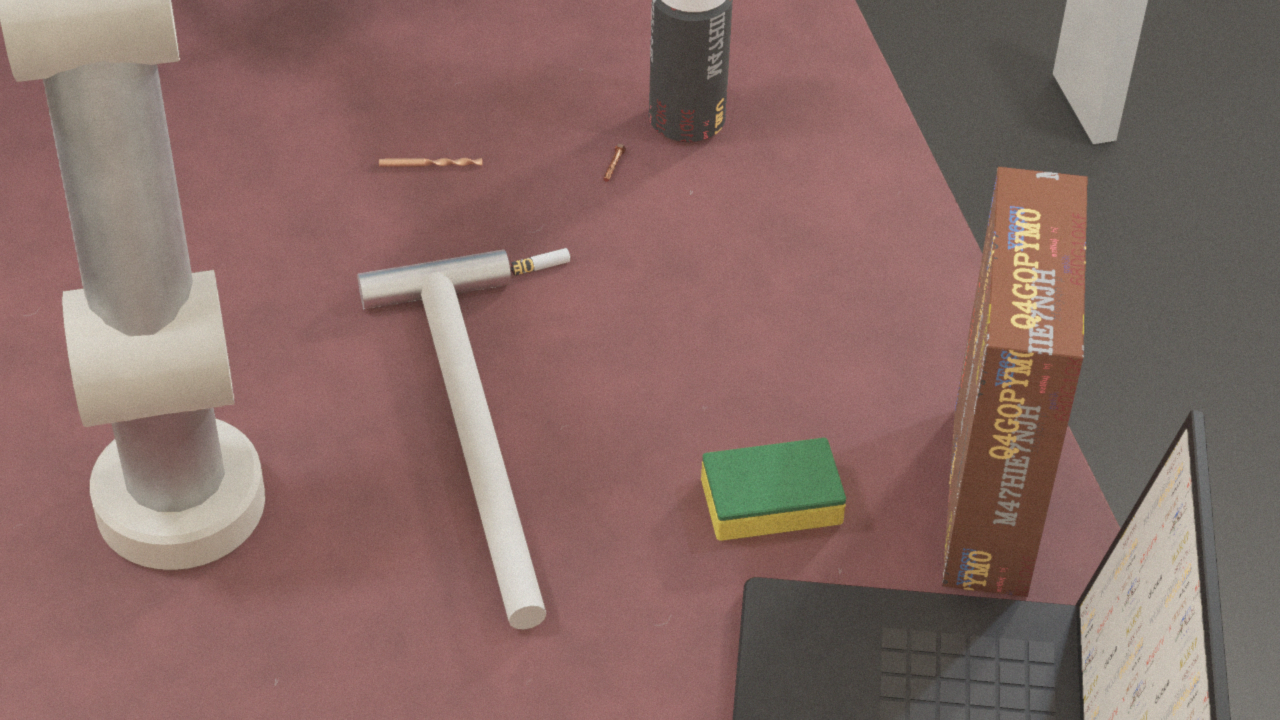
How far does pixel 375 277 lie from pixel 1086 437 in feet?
4.625

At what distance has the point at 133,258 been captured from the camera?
1410mm

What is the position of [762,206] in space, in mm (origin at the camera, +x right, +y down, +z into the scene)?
(95, -119, 1807)

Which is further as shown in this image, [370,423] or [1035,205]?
[370,423]

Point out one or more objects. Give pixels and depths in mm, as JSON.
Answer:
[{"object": "sponge", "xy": [772, 488], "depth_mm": 1579}, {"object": "hammer", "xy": [469, 407], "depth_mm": 1627}]

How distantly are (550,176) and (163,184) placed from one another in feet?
1.558

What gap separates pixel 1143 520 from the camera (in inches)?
56.46

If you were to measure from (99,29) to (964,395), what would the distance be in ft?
2.016

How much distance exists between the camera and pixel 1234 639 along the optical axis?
2690 millimetres

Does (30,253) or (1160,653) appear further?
(30,253)

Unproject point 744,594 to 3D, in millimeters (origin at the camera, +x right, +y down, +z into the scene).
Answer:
(69, 155, 1540)

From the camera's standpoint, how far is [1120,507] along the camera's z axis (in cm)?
282.0

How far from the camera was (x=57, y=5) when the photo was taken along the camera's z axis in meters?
1.316

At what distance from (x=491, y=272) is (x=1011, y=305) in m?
0.459

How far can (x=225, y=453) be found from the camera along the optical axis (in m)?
1.583

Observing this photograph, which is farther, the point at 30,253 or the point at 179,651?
the point at 30,253

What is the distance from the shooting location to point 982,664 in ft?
4.930

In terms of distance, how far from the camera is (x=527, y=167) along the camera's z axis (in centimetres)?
183.2
